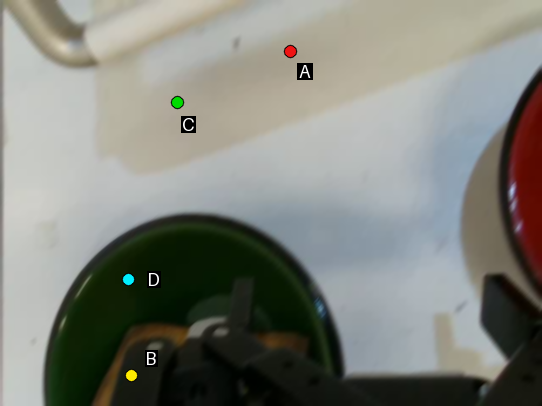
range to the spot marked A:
321 mm.
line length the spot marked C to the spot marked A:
82 mm.
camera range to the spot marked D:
283 mm.
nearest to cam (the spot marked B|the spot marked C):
The spot marked B.
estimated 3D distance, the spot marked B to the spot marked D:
181 mm.
